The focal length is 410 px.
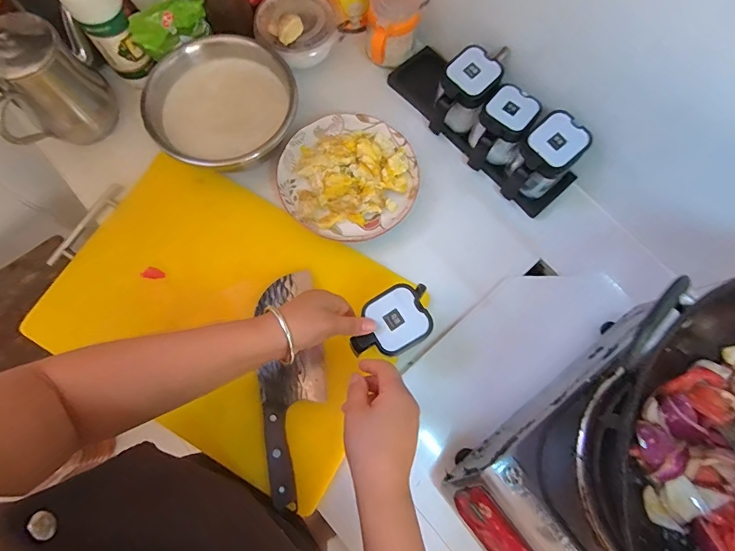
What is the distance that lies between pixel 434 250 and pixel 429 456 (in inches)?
11.18

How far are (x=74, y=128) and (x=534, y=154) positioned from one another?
67.0 centimetres

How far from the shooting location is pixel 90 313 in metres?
0.581

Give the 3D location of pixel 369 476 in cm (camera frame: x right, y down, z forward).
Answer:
(0.2, 16.9, 34.8)

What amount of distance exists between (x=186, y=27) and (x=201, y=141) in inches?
6.45

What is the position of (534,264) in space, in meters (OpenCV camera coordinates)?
(0.251, -0.016, 0.619)

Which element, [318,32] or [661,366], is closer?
[661,366]

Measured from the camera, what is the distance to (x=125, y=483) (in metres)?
0.252

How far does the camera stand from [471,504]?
0.465m

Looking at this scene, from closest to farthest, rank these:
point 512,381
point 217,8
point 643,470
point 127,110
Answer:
point 643,470, point 512,381, point 217,8, point 127,110

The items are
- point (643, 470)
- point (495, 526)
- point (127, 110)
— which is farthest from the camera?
point (127, 110)

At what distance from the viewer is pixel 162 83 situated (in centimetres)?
61.2

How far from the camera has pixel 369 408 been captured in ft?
1.238

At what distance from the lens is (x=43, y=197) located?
40.24 inches

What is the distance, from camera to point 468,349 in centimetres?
56.6

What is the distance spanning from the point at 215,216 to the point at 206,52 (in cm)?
24.5

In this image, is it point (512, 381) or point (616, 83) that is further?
point (616, 83)

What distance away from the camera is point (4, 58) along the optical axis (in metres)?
0.520

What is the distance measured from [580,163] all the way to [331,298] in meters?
0.451

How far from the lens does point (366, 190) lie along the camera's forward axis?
0.608 m

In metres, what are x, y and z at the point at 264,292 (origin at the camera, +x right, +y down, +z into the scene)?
(-0.147, 0.024, 0.588)

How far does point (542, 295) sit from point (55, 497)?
570mm

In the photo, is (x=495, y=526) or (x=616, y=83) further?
(x=616, y=83)
